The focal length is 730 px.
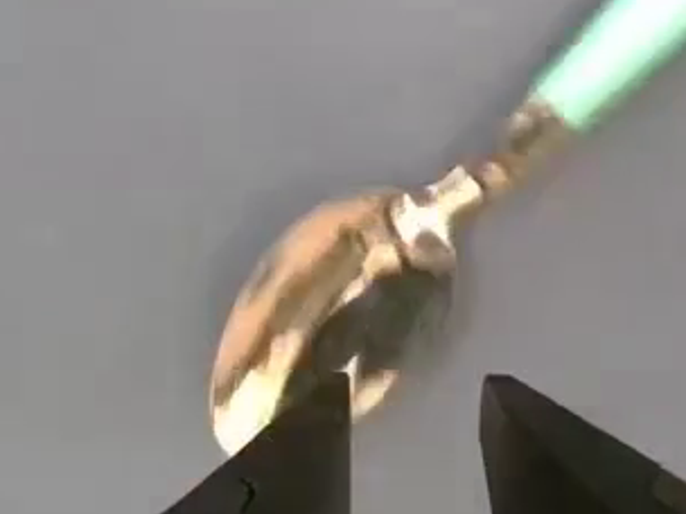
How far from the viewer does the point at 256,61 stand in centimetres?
12.5

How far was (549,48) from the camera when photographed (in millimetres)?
132

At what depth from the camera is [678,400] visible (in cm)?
16.7

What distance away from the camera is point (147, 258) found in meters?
0.14

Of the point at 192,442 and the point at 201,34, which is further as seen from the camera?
the point at 192,442

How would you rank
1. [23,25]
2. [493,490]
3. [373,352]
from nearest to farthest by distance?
[493,490], [23,25], [373,352]

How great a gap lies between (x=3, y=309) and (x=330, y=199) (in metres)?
0.06

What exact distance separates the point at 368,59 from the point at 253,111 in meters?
0.02

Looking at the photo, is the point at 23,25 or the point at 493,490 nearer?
the point at 493,490

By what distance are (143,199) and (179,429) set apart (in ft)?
0.16

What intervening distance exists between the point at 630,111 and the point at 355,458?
91 millimetres

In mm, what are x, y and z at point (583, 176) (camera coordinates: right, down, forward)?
(47, -16, 143)

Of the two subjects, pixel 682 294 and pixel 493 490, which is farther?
pixel 682 294

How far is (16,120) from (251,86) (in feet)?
0.13

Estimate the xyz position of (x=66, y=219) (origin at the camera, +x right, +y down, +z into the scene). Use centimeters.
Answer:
(-4.9, -0.7, 13.0)

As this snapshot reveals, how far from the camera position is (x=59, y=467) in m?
0.15

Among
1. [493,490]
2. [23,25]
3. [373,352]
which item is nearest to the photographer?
[493,490]

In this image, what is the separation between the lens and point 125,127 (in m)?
0.13

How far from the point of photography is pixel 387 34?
0.417 feet

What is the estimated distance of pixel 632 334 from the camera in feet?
0.52

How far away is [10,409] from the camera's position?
0.468ft

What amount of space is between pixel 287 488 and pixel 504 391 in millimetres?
39

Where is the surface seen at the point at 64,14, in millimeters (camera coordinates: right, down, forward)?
(-45, -39, 118)
